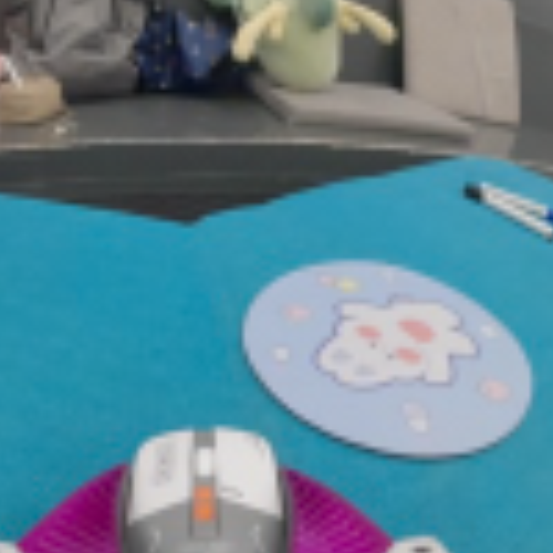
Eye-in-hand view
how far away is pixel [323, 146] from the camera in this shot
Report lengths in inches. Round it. 32
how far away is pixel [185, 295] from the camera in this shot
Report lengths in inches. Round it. 14
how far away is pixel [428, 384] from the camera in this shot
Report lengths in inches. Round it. 11
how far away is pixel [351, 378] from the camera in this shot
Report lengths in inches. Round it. 11
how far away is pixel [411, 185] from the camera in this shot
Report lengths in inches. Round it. 26
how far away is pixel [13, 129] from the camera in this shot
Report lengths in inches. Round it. 30
